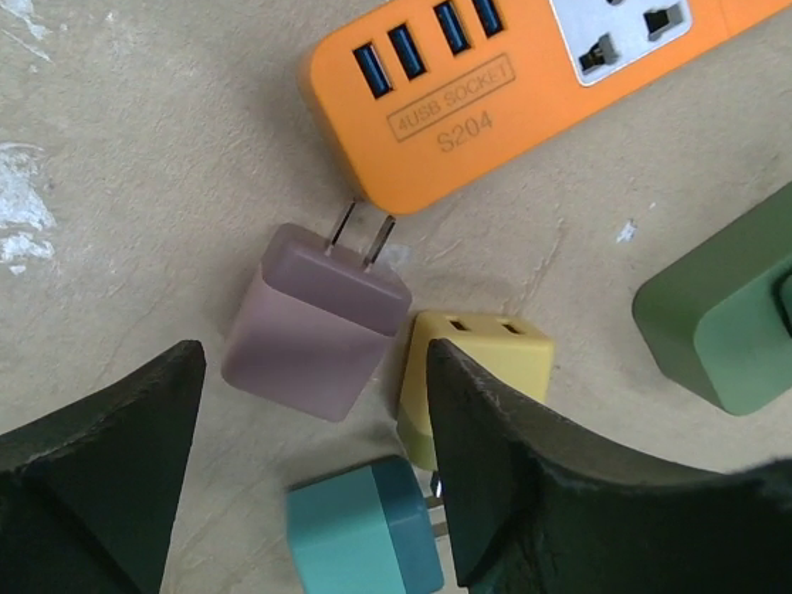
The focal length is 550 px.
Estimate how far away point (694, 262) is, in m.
0.19
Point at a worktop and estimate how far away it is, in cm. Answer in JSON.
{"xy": [97, 126], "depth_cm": 15.3}
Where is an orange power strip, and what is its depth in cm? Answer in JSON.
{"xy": [523, 41], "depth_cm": 13.5}
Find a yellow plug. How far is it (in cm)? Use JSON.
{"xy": [515, 362], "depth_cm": 16.5}
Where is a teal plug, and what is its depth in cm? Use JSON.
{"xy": [359, 538], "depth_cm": 17.1}
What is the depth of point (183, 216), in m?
0.16
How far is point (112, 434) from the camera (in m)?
0.09
